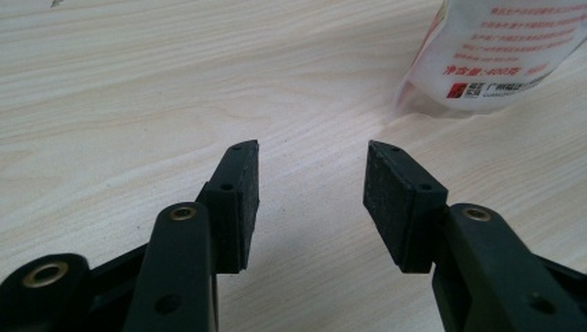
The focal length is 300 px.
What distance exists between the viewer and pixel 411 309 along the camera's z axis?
0.123m

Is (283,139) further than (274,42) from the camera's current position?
No

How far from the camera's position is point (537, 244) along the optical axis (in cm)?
14.1

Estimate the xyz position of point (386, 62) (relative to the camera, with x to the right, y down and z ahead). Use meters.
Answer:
(0.061, -0.068, 0.196)

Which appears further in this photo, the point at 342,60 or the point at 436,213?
the point at 342,60

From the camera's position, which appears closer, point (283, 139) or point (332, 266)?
point (332, 266)

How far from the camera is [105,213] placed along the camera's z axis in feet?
0.436

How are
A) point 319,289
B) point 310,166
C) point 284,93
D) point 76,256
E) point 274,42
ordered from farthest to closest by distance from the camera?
point 274,42
point 284,93
point 310,166
point 319,289
point 76,256

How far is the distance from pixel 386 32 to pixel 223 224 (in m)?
0.192

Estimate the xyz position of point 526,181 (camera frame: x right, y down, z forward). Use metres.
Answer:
(0.124, 0.008, 0.158)

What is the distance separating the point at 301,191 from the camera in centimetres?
14.5

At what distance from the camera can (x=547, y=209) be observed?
15.1 cm

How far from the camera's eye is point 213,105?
0.167m

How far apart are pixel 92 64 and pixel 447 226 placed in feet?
0.662

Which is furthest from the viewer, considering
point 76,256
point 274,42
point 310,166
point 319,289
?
point 274,42

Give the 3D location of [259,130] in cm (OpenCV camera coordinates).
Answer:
(-1.8, -1.9, 16.1)

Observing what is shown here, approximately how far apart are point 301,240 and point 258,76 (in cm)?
10.2

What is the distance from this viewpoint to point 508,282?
0.054 m

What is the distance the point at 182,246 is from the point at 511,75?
6.51 inches

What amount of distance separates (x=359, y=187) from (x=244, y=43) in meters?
0.120

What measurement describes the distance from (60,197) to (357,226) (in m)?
0.136

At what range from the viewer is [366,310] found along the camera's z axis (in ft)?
0.397

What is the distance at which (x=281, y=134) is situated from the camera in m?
0.161
